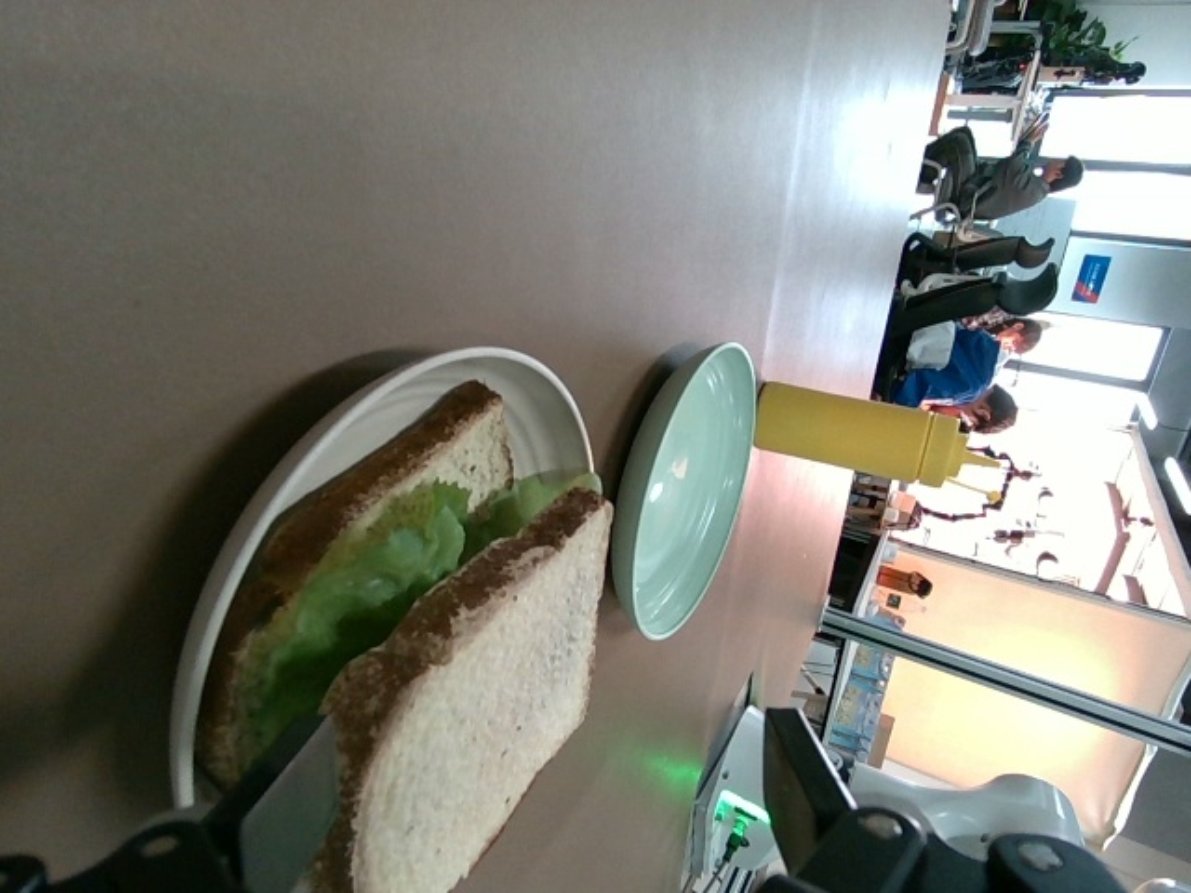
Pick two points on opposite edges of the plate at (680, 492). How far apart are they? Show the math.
Real size ≈ 19.0 cm
Edges: (641, 632), (723, 345)
Size in pixels = √((723 - 641)² + (632 - 345)²) = 298 px
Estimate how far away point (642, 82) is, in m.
0.34
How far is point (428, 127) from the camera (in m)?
0.23
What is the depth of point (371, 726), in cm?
17.7
